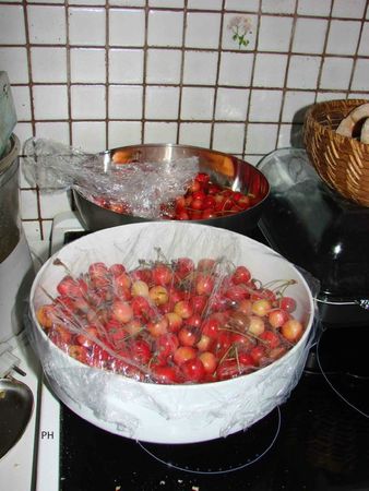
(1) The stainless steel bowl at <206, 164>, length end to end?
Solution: About 30cm.
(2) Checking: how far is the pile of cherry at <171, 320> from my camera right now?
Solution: About 93cm.
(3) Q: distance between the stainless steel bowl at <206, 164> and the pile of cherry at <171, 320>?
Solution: About 41cm.
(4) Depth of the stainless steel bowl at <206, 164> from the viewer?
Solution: About 127cm.
